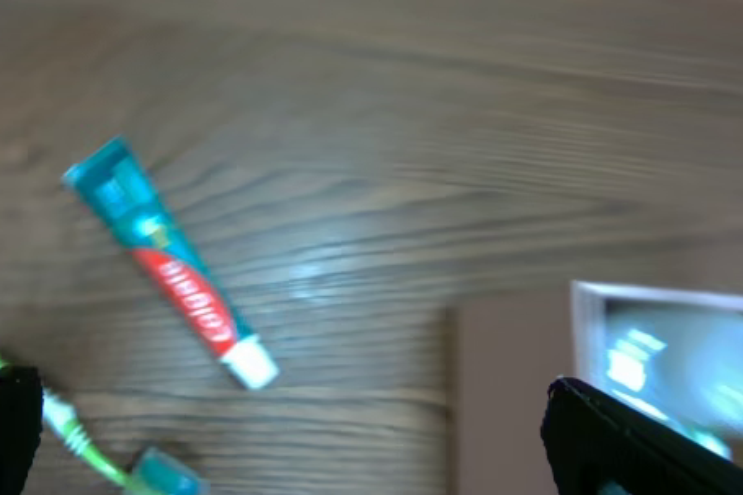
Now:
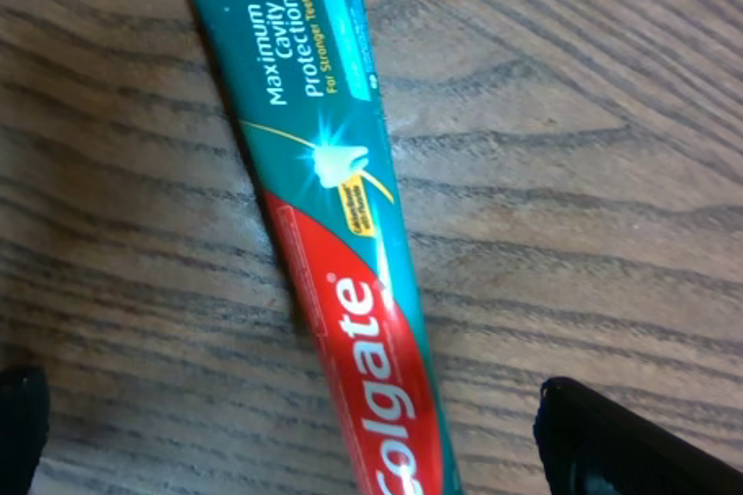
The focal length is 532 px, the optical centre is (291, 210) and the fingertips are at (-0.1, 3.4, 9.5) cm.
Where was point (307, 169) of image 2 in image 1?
[137, 233]
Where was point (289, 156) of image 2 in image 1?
[130, 231]
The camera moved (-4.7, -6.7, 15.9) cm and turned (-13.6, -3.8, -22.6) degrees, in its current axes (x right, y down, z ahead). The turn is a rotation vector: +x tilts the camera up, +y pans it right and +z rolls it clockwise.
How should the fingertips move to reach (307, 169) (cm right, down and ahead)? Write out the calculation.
Same point in image 1: (137, 233)
Lens distortion: small
Corrected for the turn = (137, 233) rotated by (13.6, 3.8, 22.6) degrees = (198, 54)
Shift in y = 54 - 169 = -115 px
Pixels from centre = 54 - 210 = -156 px
Depth = (focal length * move down - pixels from centre * move ahead) / shift = (532 * (-6.7) - (-156) * 15.9) / (-115) = (-3564.4 - (-2480.4)) / (-115) = -1084 / (-115) = 9.4 cm
Right of the camera = (x - centre x) * depth / focal length = (307 - 291) * 9.4 / 532 = 0.3 cm
Down from the camera = (y - centre y) * depth / focal length = (169 - 210) * 9.4 / 532 = -0.7 cm
Offset = (right, down, depth) - fingertips = (0.3, -0.7, 9.4) - (-0.1, 3.4, 9.5) = (0.4, -4.1, -0.1) cm
Between the fingers? no
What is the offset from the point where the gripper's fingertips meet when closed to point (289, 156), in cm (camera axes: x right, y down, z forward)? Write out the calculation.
Same point in image 1: (130, 231)
Lens distortion: small
Corrected for the turn = (130, 231) rotated by (13.6, 3.8, 22.6) degrees = (192, 49)
Shift in y = 49 - 156 = -107 px
Pixels from centre = 49 - 210 = -161 px
Depth = (focal length * move down - pixels from centre * move ahead) / shift = (532 * (-6.7) - (-161) * 15.9) / (-107) = (-3564.4 - (-2559.9)) / (-107) = -1004.5 / (-107) = 9.4 cm
Right of the camera = (x - centre x) * depth / focal length = (289 - 291) * 9.4 / 532 = 0.0 cm
Down from the camera = (y - centre y) * depth / focal length = (156 - 210) * 9.4 / 532 = -1.0 cm
Offset = (right, down, depth) - fingertips = (0.0, -1.0, 9.4) - (-0.1, 3.4, 9.5) = (0.1, -4.4, -0.1) cm
Between the fingers? no
